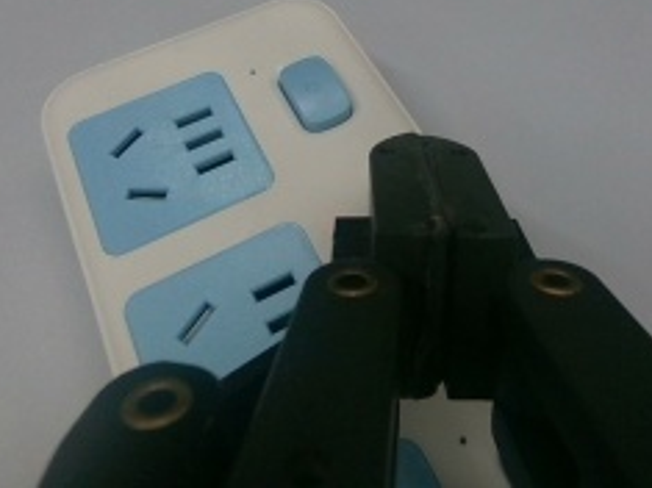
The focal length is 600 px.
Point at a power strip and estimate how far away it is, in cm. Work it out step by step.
Pixel: (195, 198)
Opposite edges: (78, 250), (412, 128)
Size in pixels = sqrt((412 - 78)^2 + (250 - 128)^2) = 356 px
Actual size ≈ 6.8 cm
Depth = focal length * actual size / size in pixels = 600 * 6.8 / 356 = 11.5 cm
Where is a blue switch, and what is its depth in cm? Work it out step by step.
Pixel: (314, 90)
Opposite edges: (292, 106), (342, 81)
Size in pixels = sqrt((342 - 292)^2 + (106 - 81)^2) = 56 px
Actual size ≈ 1.2 cm
Depth = focal length * actual size / size in pixels = 600 * 1.2 / 56 = 12.9 cm
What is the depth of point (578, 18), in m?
0.18
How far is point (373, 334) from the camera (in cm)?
6.4
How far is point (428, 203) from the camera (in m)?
0.08
